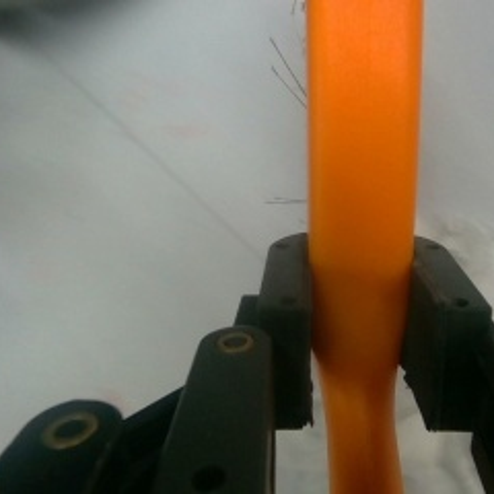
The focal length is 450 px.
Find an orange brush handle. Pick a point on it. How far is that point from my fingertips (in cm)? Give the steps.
Where the fingertips would meet: pixel (349, 280), depth: about 11.2 cm
Orange brush handle: pixel (363, 186), depth: about 8.5 cm
Forward = object depth - fingertip depth = 8.5 - 11.2 = -2.7 cm
Right of the fingertips: about 0.1 cm
Down from the fingertips: about -2.0 cm
Distance = sqrt(forward^2 + right^2 + down^2) = sqrt((-2.7)^2 + 0.1^2 + (-2.0)^2) = 3.4 cm
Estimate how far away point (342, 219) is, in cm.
8.7
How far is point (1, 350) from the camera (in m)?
0.220
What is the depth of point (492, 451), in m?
0.071
